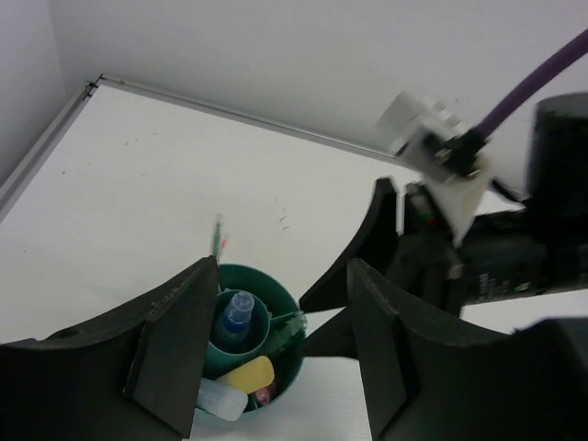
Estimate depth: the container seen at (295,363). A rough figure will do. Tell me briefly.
Depth: 0.35 m.
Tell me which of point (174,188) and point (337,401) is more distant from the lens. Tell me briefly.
The farther one is point (174,188).
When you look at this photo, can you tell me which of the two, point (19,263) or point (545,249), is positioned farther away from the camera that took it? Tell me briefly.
Point (19,263) lies farther out.
